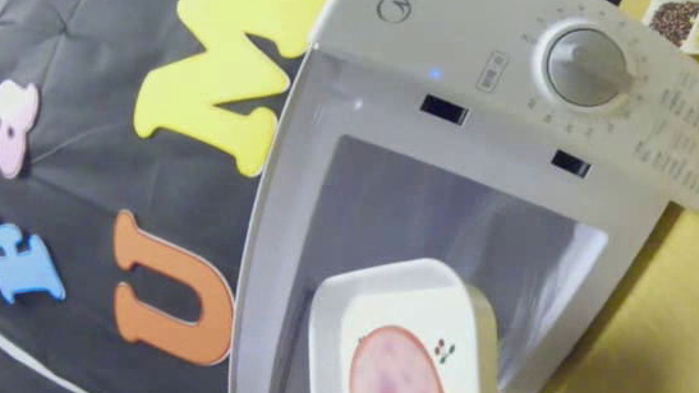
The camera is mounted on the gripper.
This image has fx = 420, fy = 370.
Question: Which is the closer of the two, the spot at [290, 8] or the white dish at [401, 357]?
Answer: white dish at [401, 357]

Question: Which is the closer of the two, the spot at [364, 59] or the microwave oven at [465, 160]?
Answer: spot at [364, 59]

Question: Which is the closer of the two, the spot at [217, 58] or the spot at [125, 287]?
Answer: spot at [217, 58]

